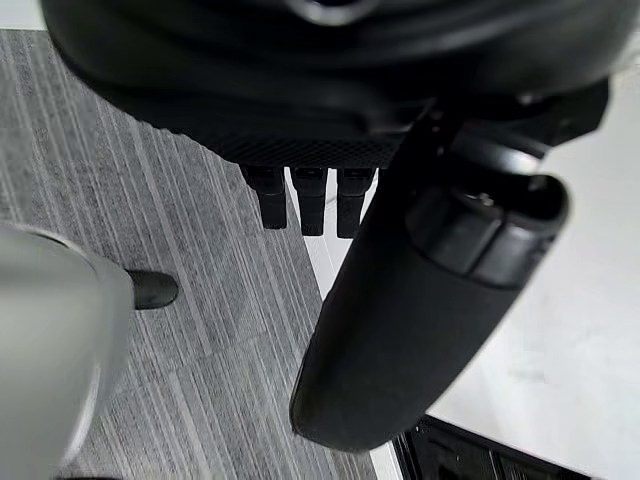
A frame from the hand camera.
how far away is point (524, 244) from the camera in this shot
1.5 inches.
Let me know whether point (453, 463) is farther from the camera than 10 inches.
Yes.
How far into the scene is point (124, 434), counting from the camera?
19.5 inches.
Can you tell if point (111, 183) is closer to the camera than point (575, 245)?
No.
camera to point (62, 71) distance pls
20.2 inches.
Looking at this photo, what's the depth of point (171, 393)?
21.0 inches.
